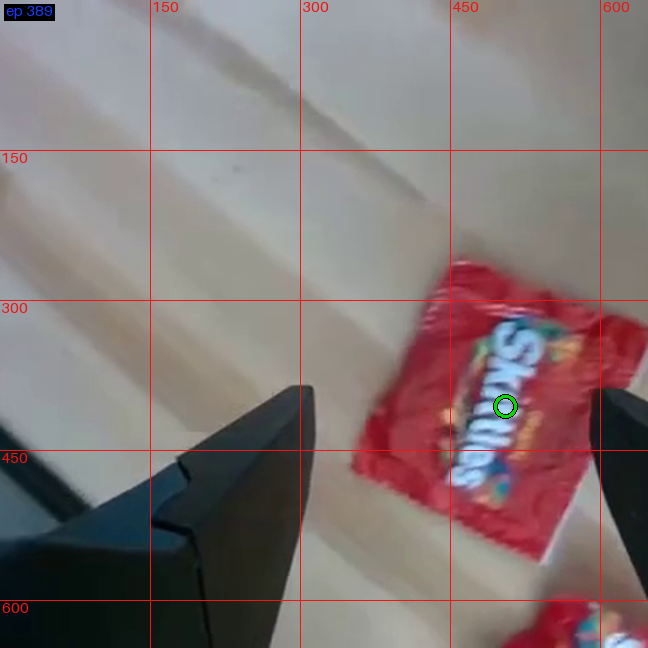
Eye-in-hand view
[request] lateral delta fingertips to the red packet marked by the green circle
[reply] right: 0.017 m
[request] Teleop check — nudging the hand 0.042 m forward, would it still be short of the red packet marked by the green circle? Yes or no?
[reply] yes
